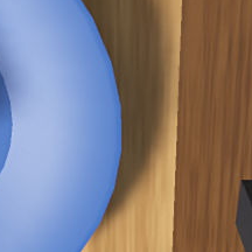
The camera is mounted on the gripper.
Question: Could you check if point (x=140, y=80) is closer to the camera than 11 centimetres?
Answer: No.

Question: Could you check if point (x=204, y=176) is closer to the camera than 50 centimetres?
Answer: Yes.

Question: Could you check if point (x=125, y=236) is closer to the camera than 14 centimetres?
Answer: No.

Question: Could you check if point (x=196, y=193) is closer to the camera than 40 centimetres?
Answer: Yes.

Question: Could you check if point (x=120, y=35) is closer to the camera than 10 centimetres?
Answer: No.

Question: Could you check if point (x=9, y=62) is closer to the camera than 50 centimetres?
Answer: Yes.

